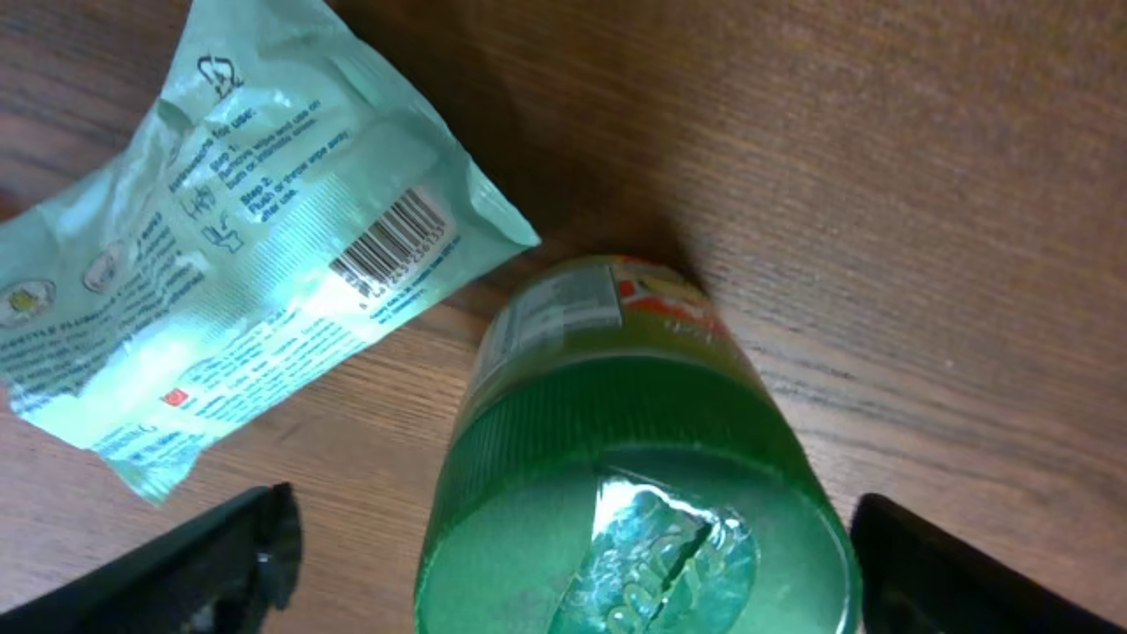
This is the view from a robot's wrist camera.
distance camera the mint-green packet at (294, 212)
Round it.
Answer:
11 cm.
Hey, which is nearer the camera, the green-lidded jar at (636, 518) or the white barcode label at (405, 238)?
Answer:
The green-lidded jar.
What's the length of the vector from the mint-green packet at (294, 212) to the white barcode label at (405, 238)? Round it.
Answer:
2 cm.
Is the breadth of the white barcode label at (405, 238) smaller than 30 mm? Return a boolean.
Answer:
True
